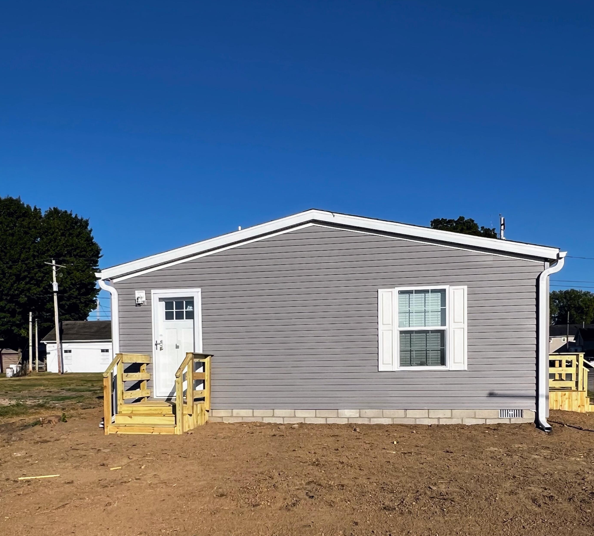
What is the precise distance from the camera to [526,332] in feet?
27.8

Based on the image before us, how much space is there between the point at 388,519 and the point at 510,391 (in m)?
4.90

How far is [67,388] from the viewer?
723 inches

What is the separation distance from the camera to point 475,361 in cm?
857

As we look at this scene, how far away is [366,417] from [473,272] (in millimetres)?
2915

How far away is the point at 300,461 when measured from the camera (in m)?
6.36

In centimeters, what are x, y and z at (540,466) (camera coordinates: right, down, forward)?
(276, 225, 613)

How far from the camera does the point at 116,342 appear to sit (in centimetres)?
942

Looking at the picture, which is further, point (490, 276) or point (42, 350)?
point (42, 350)

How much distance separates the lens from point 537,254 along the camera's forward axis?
8334 mm

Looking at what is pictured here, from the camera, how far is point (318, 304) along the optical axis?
903 cm

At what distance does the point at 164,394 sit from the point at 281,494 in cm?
486

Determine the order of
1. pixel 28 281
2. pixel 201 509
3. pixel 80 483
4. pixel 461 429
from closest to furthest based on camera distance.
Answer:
1. pixel 201 509
2. pixel 80 483
3. pixel 461 429
4. pixel 28 281

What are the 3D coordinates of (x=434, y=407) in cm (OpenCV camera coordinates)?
(221, 224, 865)

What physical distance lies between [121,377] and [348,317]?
3824 millimetres

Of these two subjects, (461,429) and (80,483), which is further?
(461,429)

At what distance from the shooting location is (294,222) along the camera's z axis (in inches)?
358

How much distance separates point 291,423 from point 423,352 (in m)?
2.48

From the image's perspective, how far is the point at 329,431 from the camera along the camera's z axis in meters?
8.27

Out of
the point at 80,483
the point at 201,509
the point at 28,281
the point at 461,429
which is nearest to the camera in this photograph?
the point at 201,509

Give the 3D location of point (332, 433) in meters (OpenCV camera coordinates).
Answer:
(0.54, 2.51, 8.12)

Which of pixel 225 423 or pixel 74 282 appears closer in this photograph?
pixel 225 423

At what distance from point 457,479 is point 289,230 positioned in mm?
4919
